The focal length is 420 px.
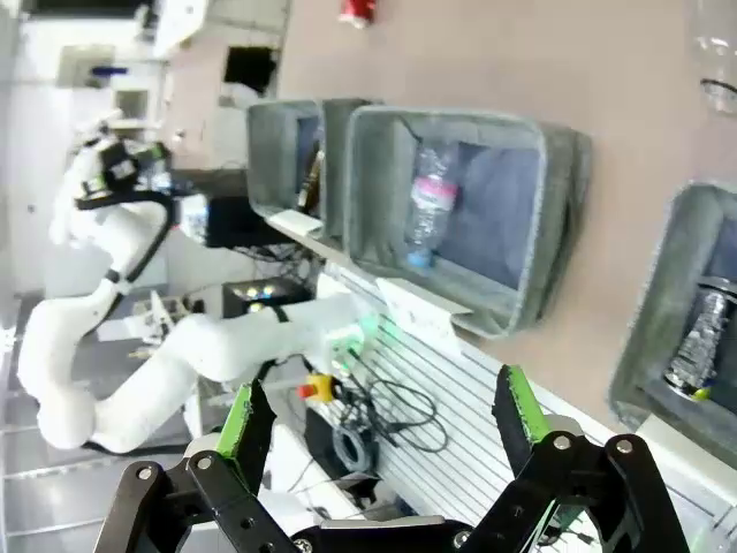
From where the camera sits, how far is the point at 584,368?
0.419 m

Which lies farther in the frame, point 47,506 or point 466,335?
point 47,506

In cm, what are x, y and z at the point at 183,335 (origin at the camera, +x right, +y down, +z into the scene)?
(-33.4, 9.3, 71.0)

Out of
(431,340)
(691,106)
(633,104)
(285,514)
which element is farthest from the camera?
(285,514)

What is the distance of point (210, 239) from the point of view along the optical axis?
175.1 centimetres

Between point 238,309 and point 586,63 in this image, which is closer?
point 586,63

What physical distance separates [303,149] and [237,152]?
1.938 m

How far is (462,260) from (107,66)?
5.719 metres

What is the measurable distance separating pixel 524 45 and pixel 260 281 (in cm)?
239.4

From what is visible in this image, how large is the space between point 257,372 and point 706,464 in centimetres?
76.6

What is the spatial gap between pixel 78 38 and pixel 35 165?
5.592 feet

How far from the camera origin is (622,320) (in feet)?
1.245

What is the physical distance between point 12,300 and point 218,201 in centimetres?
453.9

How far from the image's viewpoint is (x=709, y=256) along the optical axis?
0.289 metres

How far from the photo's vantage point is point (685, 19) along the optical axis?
0.858 feet

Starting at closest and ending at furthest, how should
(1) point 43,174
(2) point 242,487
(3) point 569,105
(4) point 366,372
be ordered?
(2) point 242,487 < (3) point 569,105 < (4) point 366,372 < (1) point 43,174

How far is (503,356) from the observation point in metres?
0.506

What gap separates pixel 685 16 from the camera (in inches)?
10.26

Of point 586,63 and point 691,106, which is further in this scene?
point 586,63

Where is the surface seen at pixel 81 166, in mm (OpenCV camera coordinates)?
(-491, -201, 584)

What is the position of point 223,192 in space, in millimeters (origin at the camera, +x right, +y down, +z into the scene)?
(-643, -408, 1781)

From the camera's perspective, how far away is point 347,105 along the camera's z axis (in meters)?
0.591

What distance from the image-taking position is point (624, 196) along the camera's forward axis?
0.361m
